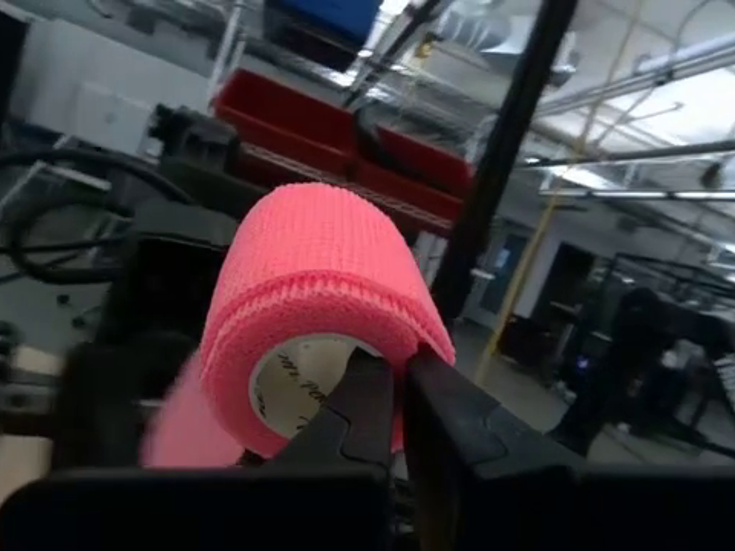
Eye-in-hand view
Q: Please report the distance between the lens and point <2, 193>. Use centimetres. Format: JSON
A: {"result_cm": 424.3}
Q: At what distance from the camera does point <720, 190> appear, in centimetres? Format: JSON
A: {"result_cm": 414.3}
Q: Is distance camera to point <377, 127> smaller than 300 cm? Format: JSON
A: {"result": true}
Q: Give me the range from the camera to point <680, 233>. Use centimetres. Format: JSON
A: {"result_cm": 528.5}
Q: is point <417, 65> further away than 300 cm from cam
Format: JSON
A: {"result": true}
